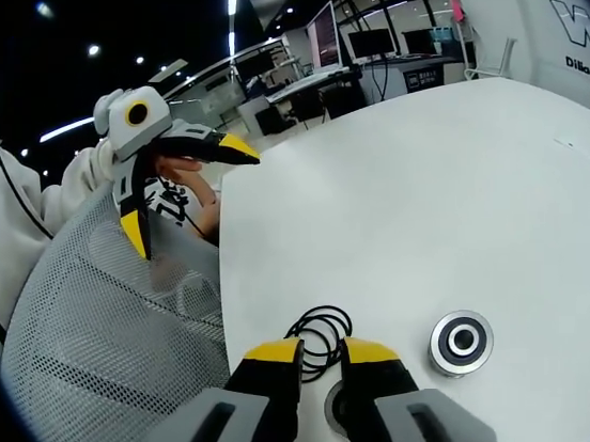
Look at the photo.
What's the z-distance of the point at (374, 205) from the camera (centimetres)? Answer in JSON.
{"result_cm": 23.5}
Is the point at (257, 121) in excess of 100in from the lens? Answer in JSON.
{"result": true}
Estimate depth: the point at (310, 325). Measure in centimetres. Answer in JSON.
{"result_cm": 16.2}
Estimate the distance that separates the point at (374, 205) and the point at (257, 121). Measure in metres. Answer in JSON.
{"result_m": 3.971}
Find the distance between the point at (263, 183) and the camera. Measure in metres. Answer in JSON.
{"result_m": 0.395}
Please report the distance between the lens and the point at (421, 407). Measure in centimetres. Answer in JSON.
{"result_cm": 4.2}
